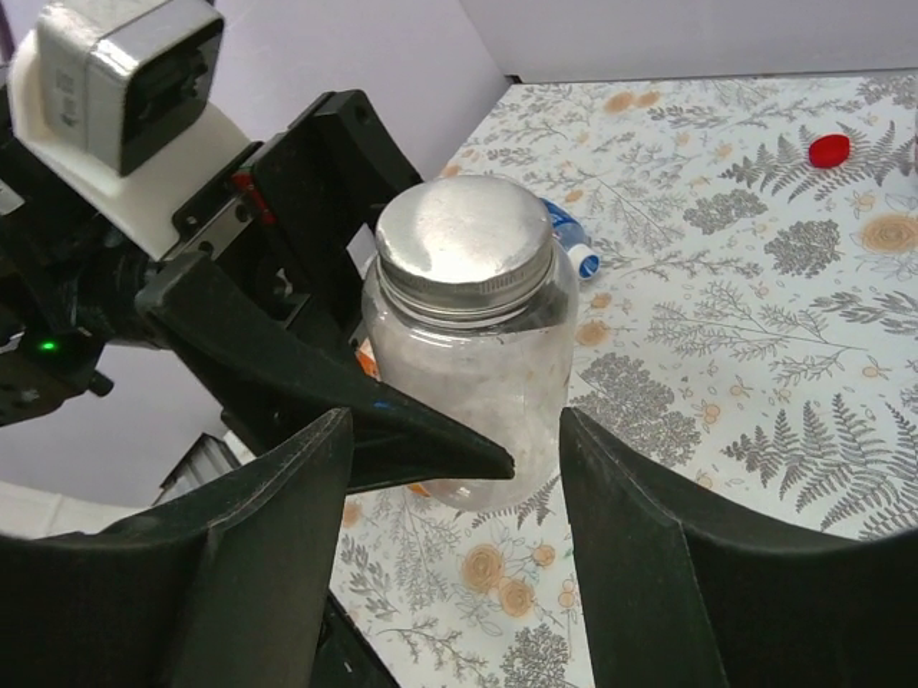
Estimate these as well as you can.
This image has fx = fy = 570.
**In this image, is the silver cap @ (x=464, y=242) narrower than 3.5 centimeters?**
no

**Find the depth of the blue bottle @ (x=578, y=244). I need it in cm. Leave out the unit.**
56.3

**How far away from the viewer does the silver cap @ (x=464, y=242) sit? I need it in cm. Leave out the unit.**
16.2

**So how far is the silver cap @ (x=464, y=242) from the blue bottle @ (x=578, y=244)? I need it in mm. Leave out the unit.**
425

